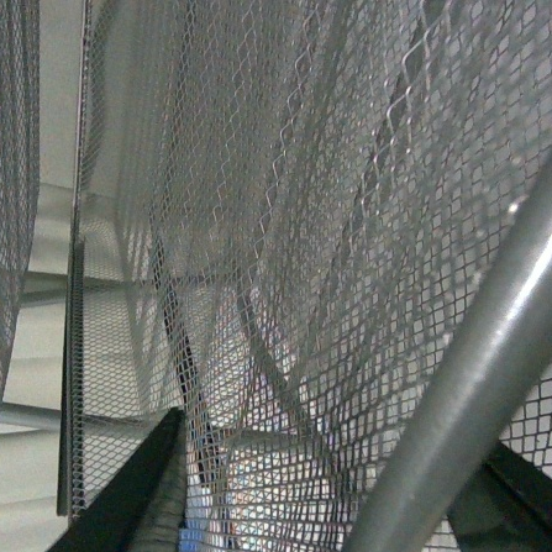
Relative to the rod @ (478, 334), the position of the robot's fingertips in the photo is lower.
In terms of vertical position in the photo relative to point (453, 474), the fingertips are further up.
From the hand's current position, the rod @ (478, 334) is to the right.
